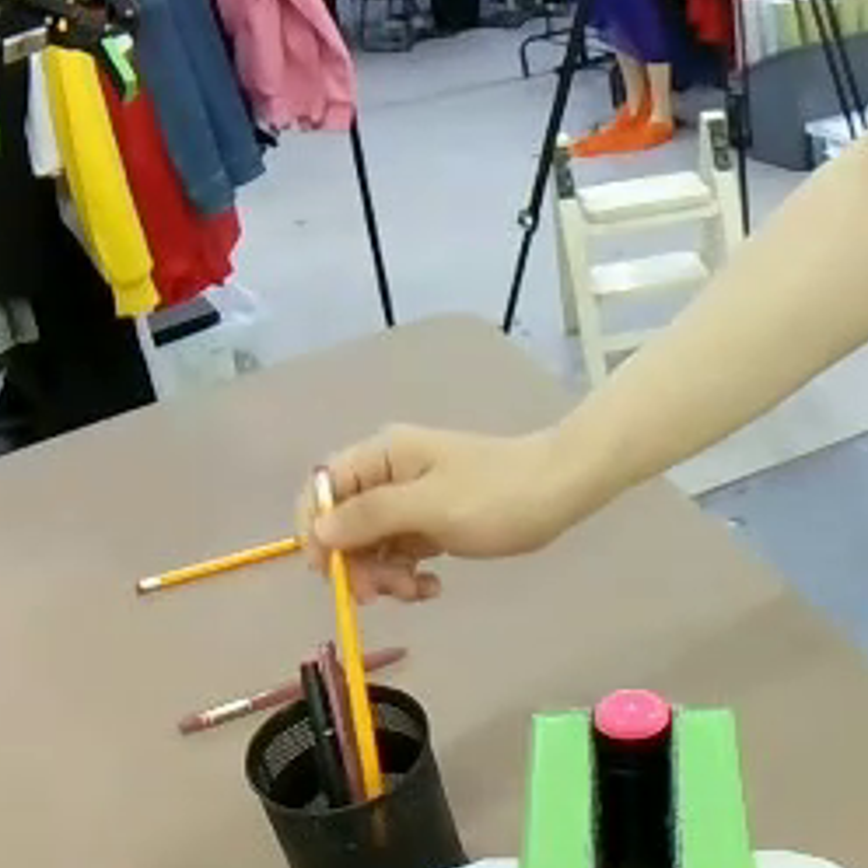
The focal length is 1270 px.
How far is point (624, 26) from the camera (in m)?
4.504
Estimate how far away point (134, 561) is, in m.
0.874
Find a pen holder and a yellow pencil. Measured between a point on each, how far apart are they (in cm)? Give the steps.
Pen holder: pixel (362, 862), depth ≈ 51.7 cm
Yellow pencil: pixel (362, 722), depth ≈ 54.9 cm
Offset in the image plane ≈ 5.5 cm
Depth offset = 54.9 - 51.7 = 3.2 cm
Straight-line distance = √(offset in the image plane² + depth offset²) = √(5.5² + 3.2²) = 6.4 cm
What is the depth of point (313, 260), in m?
4.109
